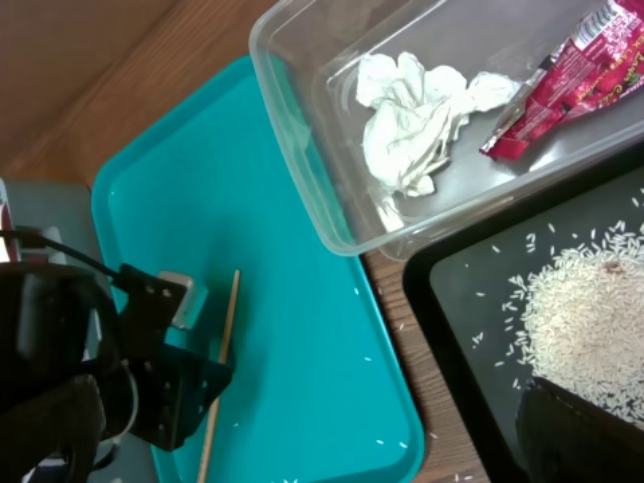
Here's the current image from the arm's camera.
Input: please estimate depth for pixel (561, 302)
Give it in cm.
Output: 30 cm
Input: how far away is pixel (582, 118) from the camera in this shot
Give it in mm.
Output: 301 mm
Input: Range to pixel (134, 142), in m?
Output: 0.49 m
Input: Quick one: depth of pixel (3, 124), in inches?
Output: 23 in
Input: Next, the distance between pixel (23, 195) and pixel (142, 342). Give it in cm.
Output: 27 cm
